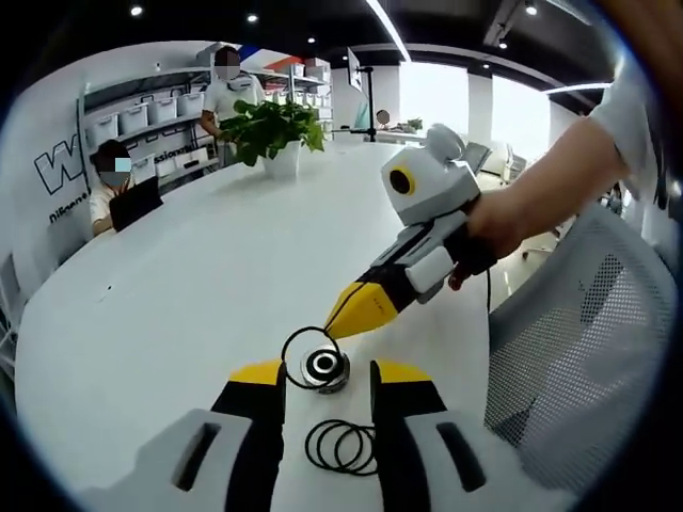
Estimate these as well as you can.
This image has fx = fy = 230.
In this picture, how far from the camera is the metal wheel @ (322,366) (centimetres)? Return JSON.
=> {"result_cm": 17.0}
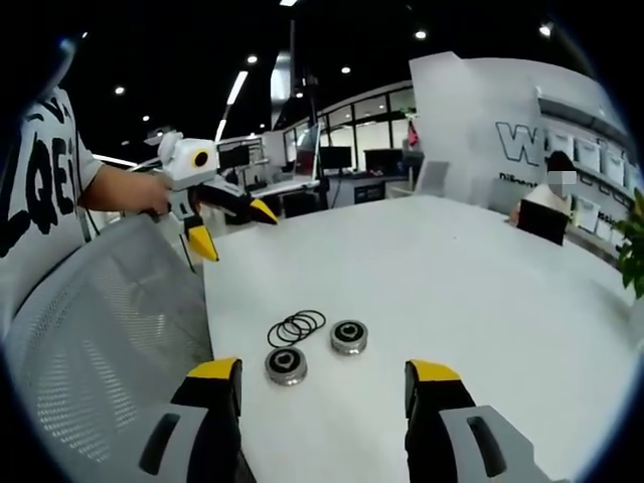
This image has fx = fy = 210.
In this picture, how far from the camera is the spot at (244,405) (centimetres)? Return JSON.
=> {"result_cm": 15.7}
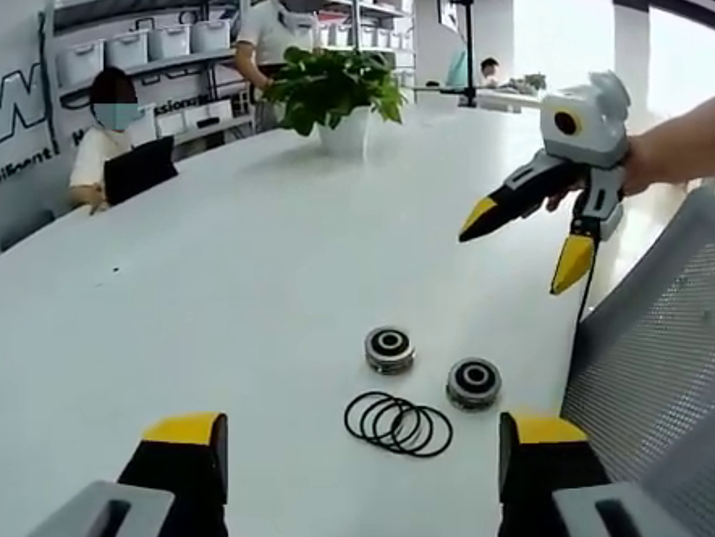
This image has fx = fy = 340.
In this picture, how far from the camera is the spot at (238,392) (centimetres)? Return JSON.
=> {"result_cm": 26.5}
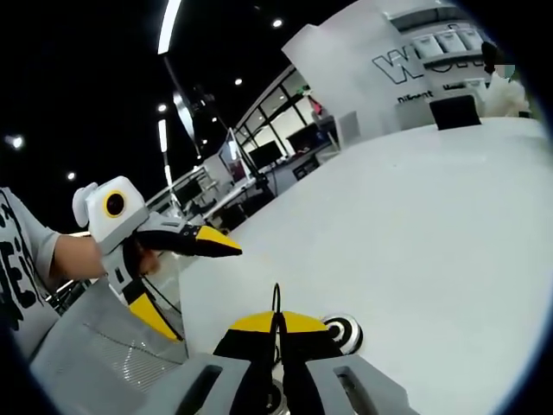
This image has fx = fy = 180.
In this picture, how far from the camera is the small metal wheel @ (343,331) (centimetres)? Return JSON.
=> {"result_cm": 11.9}
